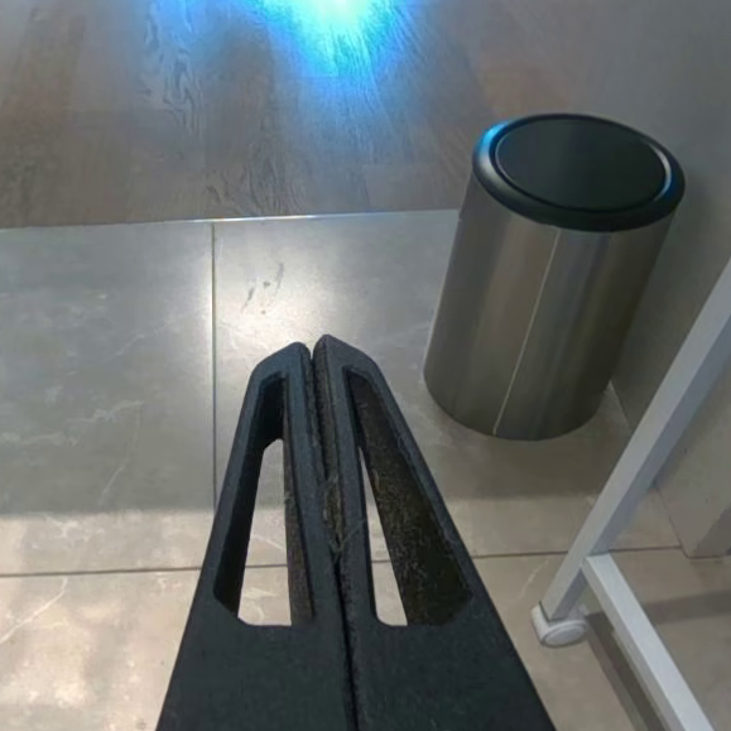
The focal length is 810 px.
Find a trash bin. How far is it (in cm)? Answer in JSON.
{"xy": [573, 197], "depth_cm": 76.1}
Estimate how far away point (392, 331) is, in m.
1.04
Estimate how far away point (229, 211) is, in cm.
120.3
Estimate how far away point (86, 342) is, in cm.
104.2
